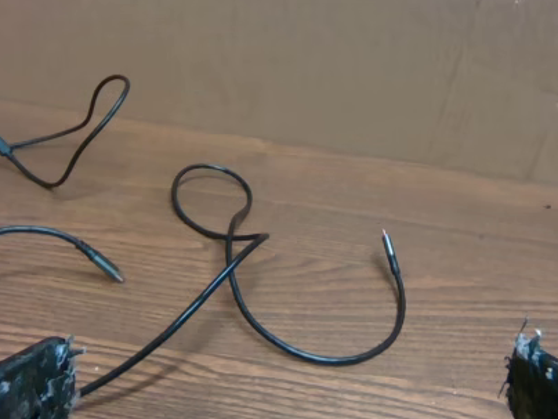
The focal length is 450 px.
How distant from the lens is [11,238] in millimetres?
382

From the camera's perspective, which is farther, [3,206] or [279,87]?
[279,87]

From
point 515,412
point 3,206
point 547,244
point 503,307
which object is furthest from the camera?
point 547,244

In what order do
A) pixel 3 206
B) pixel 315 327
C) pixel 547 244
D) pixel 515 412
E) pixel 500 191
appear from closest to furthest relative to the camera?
pixel 515 412
pixel 315 327
pixel 3 206
pixel 547 244
pixel 500 191

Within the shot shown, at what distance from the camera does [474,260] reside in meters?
0.429

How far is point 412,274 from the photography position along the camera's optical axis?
39.9cm

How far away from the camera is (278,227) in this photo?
17.35 inches

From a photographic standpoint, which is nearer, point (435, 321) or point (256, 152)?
point (435, 321)

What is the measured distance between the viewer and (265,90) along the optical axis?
59.0 centimetres

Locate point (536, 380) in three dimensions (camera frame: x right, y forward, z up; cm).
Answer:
(4.9, 8.2, -3.2)

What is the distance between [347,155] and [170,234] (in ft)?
0.946

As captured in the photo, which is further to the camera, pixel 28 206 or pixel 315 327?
pixel 28 206

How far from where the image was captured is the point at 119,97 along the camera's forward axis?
1.829 feet

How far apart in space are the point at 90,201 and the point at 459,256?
1.193 feet

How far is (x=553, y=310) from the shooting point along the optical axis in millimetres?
377

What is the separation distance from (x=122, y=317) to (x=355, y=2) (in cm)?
43.3

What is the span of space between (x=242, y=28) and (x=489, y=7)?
297 mm

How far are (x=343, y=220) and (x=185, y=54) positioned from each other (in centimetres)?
30.1

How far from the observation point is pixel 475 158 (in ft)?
1.995

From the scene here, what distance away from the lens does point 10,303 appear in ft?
1.052

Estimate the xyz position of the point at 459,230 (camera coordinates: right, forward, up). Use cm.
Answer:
(19.4, 47.4, -2.2)

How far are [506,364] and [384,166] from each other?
322 millimetres

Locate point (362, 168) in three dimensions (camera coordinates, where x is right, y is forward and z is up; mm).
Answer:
(109, 581, 54)
